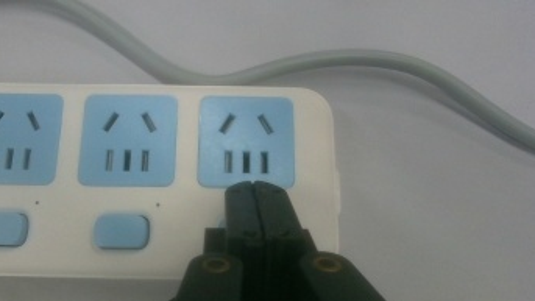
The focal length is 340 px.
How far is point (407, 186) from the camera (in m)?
0.151
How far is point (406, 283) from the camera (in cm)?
14.3
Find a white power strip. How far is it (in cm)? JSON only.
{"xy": [88, 200], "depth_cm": 11.9}
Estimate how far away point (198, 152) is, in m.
0.123
